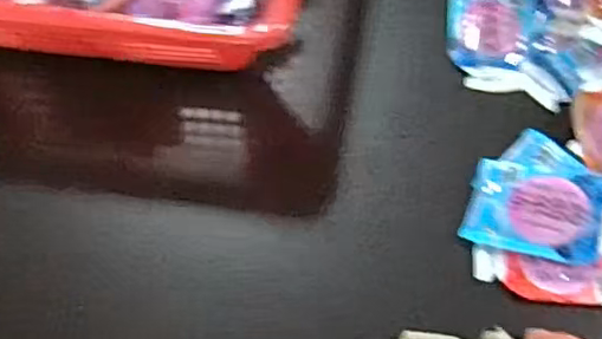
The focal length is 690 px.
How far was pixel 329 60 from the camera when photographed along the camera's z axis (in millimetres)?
413

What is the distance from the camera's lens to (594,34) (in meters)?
0.360

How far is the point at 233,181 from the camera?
15.39 inches

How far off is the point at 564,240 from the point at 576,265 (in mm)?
13

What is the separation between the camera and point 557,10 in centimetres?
37.7

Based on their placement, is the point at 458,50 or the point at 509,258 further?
the point at 458,50

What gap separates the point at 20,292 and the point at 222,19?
180 millimetres

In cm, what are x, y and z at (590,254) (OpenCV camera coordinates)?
(14.1, 4.1, 32.7)

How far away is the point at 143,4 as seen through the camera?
1.250ft

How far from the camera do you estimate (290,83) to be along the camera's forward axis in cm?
40.3

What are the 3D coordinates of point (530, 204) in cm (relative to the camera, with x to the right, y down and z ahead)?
(11.5, 1.8, 34.0)

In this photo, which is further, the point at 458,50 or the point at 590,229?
the point at 458,50

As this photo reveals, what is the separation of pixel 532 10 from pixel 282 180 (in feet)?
0.570

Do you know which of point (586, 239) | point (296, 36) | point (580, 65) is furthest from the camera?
point (296, 36)

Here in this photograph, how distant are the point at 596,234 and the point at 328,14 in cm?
20.4

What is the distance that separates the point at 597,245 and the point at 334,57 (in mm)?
184

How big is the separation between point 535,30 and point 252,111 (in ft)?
0.544

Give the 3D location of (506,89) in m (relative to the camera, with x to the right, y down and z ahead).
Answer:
(0.114, -0.045, 0.380)

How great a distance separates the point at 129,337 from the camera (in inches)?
15.29

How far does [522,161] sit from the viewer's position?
1.183 feet

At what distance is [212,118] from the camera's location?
0.394 meters

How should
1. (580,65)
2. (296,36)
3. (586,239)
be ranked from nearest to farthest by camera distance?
(586,239), (580,65), (296,36)

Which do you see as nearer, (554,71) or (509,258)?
(509,258)
